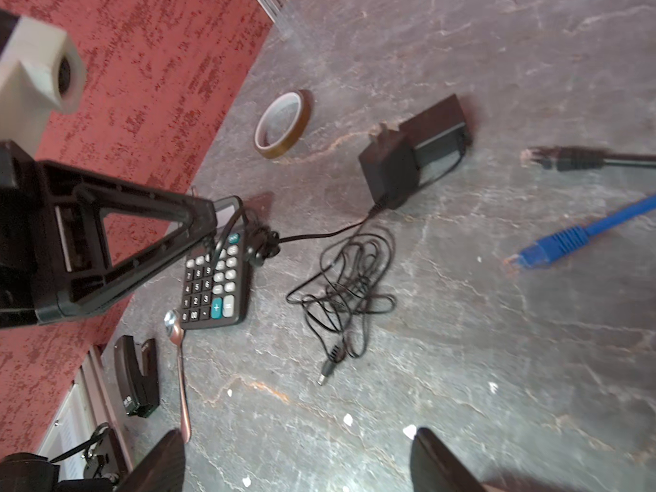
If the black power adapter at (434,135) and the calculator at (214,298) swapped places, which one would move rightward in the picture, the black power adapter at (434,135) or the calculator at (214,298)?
the calculator
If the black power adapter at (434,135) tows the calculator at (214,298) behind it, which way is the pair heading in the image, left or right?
right
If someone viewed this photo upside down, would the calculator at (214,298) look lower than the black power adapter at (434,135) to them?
no
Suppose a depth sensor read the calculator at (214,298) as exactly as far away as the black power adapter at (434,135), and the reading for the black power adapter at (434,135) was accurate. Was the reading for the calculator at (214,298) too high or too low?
too low
